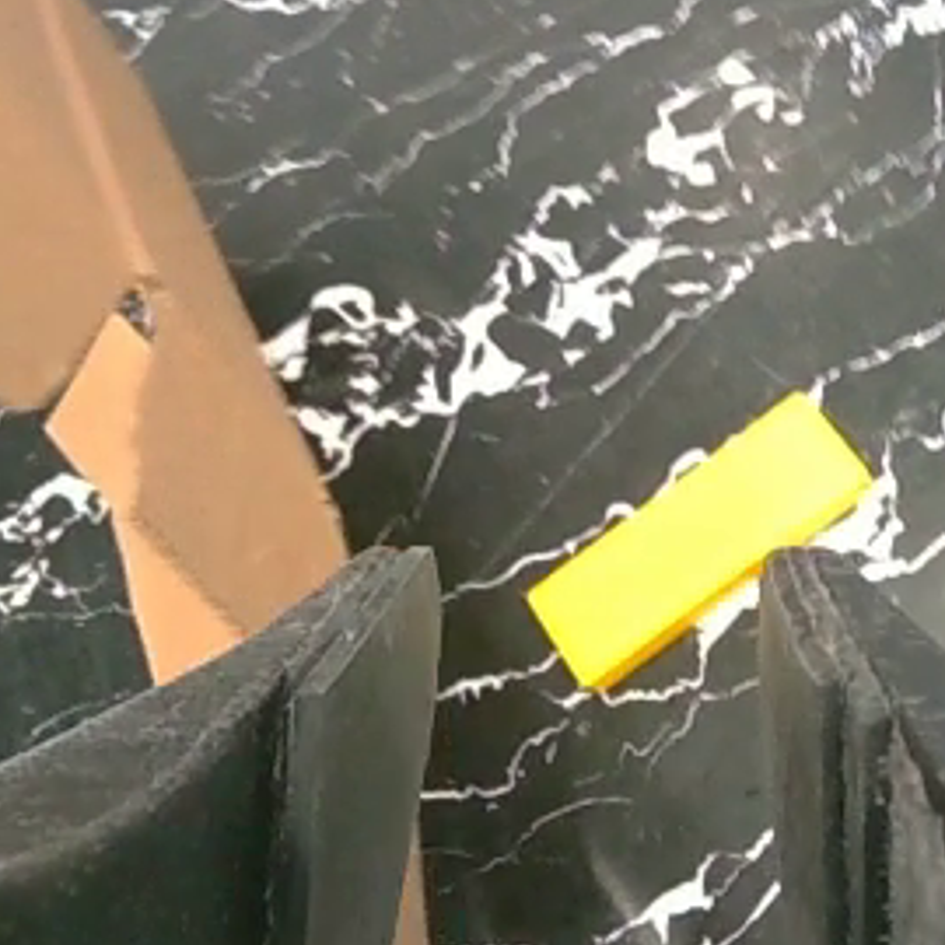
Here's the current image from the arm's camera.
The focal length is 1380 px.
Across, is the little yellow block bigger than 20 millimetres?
Yes.
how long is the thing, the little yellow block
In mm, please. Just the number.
87
